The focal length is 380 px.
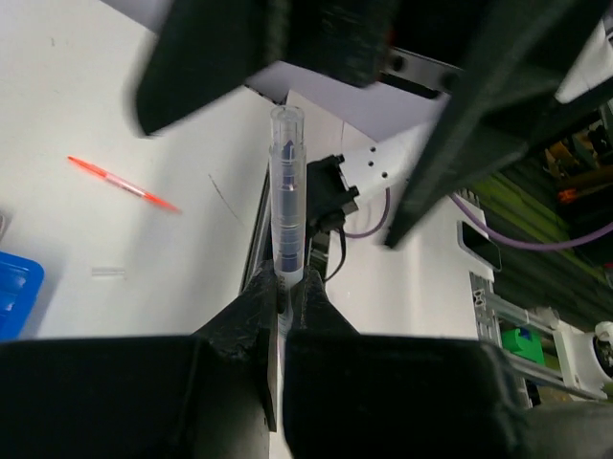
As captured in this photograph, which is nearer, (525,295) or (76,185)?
(76,185)

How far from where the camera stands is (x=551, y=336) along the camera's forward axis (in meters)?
0.91

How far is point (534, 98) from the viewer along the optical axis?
0.11 metres

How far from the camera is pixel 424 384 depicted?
0.03m

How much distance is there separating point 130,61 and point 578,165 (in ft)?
15.11

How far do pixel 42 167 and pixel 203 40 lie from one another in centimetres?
41.8

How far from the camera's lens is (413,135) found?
0.46 m

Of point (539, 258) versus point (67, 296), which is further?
point (539, 258)

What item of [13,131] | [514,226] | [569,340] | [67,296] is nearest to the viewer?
[67,296]

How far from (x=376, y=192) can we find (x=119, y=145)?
33.9cm

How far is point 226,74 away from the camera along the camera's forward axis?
122 millimetres

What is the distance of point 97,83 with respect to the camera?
0.50 m

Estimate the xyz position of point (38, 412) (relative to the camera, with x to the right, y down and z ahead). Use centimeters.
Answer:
(-2.2, 1.5, 3.0)

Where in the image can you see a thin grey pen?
(284, 201)

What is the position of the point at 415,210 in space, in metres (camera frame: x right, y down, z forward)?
(0.022, -0.005, 0.077)

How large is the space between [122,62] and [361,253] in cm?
47.8

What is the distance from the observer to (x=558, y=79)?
107 millimetres

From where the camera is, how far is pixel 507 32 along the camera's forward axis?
0.249 feet
